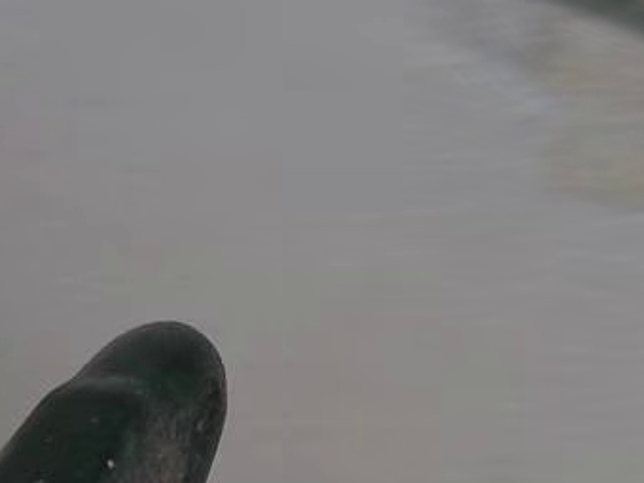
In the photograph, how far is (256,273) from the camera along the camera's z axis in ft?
0.846

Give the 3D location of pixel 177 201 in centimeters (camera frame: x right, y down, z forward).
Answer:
(-4.5, -1.2, 25.5)

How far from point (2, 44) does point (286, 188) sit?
3.79 inches

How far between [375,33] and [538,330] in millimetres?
102

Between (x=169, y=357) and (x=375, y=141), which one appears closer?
(x=169, y=357)

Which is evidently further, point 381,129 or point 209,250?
point 209,250

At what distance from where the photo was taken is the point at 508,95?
211mm

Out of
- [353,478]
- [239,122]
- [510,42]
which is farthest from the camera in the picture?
[353,478]

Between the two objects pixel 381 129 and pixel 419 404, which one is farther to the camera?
pixel 419 404

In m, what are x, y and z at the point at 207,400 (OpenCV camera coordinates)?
(-0.014, 0.020, 0.099)

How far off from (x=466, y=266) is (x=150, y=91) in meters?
0.109

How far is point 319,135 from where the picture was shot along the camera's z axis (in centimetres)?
23.2

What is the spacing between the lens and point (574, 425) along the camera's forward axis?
245 mm

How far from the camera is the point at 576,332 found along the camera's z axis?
0.232 m

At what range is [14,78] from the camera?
25.5 cm

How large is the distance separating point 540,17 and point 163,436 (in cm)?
16.0

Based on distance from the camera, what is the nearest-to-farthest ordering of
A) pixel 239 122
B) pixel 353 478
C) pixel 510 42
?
pixel 510 42 → pixel 239 122 → pixel 353 478

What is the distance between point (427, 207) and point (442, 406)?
2.85 inches

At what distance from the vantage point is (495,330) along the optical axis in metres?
0.240

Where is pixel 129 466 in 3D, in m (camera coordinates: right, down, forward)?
(-0.017, 0.021, 0.071)

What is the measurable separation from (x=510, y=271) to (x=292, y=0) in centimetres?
10.0

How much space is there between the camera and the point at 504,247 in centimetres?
22.8

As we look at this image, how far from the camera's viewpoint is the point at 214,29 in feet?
0.750
